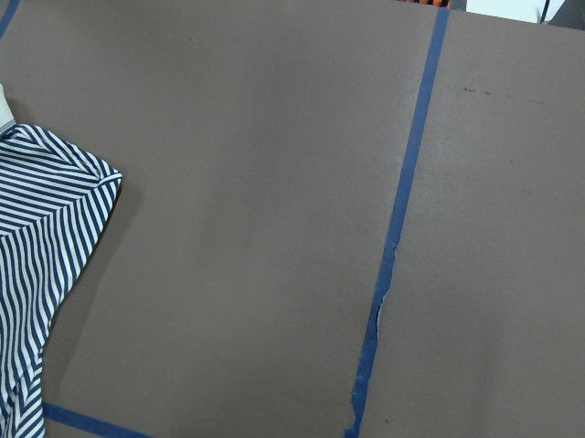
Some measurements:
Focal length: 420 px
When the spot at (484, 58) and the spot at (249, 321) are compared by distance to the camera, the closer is the spot at (249, 321).
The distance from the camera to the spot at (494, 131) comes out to 33.9 cm.
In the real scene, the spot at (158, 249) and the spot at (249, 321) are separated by 9.3 cm, point to point.
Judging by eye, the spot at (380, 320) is 30.5 cm from the camera.
